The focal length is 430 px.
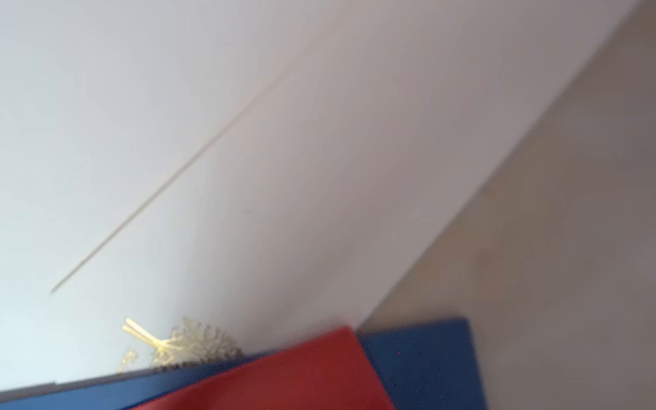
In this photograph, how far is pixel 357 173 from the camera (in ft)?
0.249

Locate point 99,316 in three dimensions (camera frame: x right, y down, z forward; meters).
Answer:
(-0.054, 0.024, 0.090)

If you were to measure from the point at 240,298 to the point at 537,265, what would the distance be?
0.051m

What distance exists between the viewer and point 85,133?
0.255 feet

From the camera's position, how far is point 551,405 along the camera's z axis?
84 millimetres

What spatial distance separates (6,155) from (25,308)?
0.121 ft

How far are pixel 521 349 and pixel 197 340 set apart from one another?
61 mm

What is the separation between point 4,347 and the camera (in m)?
0.096

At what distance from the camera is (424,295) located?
81mm

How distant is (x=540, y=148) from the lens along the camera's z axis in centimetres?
7.3

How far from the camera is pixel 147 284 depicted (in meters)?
0.086

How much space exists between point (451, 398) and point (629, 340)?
2.8cm

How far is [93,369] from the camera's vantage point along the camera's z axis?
95mm

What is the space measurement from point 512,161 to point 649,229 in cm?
2.1

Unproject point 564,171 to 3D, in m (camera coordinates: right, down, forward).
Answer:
(0.032, -0.004, 0.073)

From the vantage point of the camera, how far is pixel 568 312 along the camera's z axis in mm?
79

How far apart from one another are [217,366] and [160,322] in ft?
0.052

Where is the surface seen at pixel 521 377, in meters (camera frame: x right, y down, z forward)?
(0.032, 0.029, 0.083)
